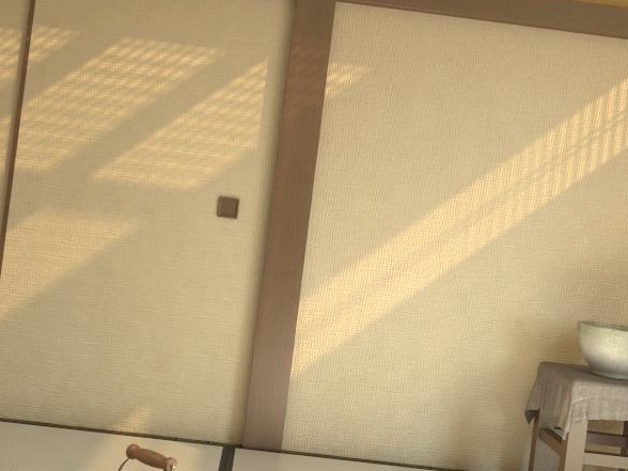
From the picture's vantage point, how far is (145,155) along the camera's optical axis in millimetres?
4640

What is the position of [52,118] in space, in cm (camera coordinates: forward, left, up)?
(462, 128, 58)

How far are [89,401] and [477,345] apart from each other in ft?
6.35

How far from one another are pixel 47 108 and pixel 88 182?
16.2 inches

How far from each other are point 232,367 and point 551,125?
6.54ft

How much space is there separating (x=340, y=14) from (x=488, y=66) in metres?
0.78

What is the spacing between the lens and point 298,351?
15.4 ft

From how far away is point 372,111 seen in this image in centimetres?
468

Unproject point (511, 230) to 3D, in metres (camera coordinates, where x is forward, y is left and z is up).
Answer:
(4.73, -0.98, 0.03)

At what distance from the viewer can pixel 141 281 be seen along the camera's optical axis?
466cm

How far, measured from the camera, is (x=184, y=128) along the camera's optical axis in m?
4.65

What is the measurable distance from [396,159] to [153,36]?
135 centimetres

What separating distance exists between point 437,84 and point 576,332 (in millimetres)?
1416

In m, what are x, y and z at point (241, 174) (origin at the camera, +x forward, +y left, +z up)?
(4.66, 0.36, 0.30)

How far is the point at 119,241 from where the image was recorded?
465 centimetres

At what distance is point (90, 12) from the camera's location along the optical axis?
461 cm

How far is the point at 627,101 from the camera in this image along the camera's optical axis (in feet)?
15.5

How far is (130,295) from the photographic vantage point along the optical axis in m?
4.66
